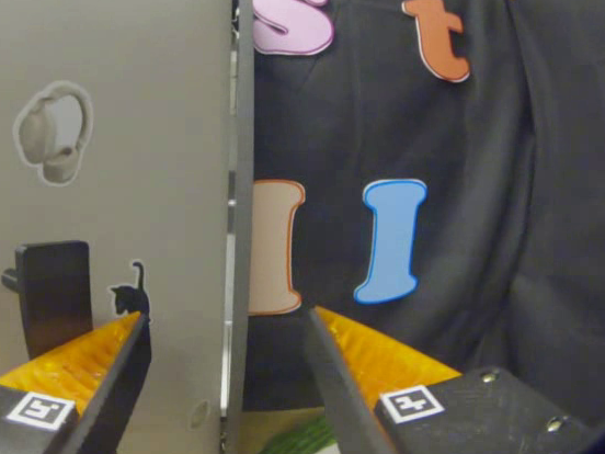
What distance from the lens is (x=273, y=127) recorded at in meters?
0.66

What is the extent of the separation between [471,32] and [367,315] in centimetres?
85.6

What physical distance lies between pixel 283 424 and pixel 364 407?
86.0 centimetres

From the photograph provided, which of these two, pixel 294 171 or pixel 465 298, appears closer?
pixel 294 171

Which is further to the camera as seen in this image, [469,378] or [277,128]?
[277,128]

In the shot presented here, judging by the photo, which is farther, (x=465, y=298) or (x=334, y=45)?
(x=465, y=298)

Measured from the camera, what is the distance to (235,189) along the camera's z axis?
0.31 m

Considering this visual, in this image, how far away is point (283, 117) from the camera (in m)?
0.66

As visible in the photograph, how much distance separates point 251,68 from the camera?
0.30m

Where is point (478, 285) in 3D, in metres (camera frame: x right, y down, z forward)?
(0.472, 0.191, 0.848)

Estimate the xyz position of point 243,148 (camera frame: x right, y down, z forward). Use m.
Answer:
(-0.052, -0.080, 0.307)

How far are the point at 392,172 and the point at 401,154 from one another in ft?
0.17

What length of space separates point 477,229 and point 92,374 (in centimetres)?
88.4

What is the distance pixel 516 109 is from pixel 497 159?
0.18 metres

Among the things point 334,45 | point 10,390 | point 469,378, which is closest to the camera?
point 10,390

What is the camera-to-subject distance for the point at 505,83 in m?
0.78

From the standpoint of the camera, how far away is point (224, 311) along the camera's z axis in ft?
1.06

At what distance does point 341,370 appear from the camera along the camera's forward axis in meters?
0.11

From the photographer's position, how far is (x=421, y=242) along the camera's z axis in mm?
789

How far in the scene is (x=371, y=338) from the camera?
12.9cm

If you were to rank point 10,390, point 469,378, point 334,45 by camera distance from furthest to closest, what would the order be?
point 334,45 > point 469,378 > point 10,390

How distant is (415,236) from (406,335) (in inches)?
11.22

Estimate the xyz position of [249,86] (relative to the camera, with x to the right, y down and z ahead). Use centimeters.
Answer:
(-4.6, -14.8, 29.9)
